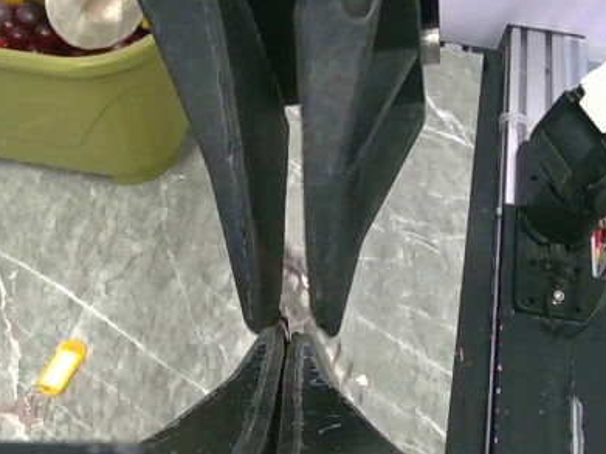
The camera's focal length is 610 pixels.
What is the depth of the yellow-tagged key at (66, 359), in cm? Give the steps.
Physical size ≈ 4.9 cm
Opposite edges: (45, 395), (78, 340)
Size in pixels = √((78 − 45)² + (395 − 340)²) = 64 px
Distance = focal length × physical size / size in pixels = 610 × 4.9 / 64 = 46.7 cm
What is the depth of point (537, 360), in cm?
51.0
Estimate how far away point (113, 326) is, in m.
0.508
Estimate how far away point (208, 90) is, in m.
0.136
